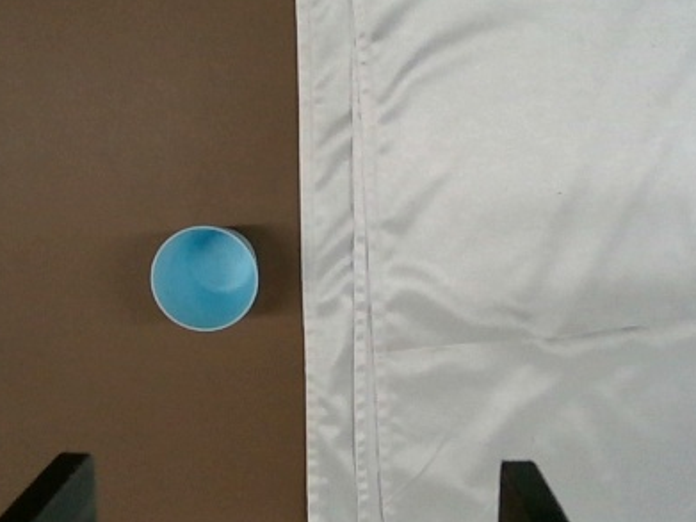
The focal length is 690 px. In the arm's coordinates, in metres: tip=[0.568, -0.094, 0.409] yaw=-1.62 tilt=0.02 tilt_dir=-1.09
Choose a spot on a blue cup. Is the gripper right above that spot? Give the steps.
Blue cup: at (203, 271)
Where the gripper would land: (323, 266)
Gap right in the picture: about -0.098 m
Gap up in the picture: about -0.003 m
Picture right, in the arm's axes = (cos(yaw), sin(yaw)) = (cos(-1.62), sin(-1.62)) = (-0.049, -0.999)
Picture up, in the arm's axes = (-sin(yaw), cos(yaw)) = (0.999, -0.049)
Move = gap right * picture right + gap up * picture up = -0.098 * (-0.049, -0.999) + (-0.003) * (0.999, -0.049) = (0.002, 0.098) m
New position = tip + move = (0.568, -0.094) + (0.002, 0.098) = (0.570, 0.004) m
Distance to move = sqrt(0.002^2 + 0.098^2) = 0.098 m
Lined up (within 0.02 m)? 0.098 >= 0.02, so no
